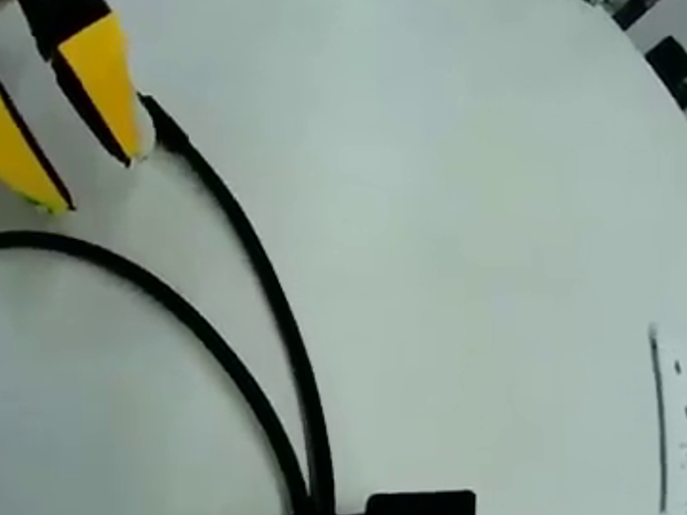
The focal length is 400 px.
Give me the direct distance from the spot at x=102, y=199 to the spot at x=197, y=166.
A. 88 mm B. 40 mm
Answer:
B. 40 mm
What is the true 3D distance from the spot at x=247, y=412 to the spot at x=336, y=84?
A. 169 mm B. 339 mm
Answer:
A. 169 mm
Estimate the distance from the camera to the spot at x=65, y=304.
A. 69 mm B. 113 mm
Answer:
B. 113 mm
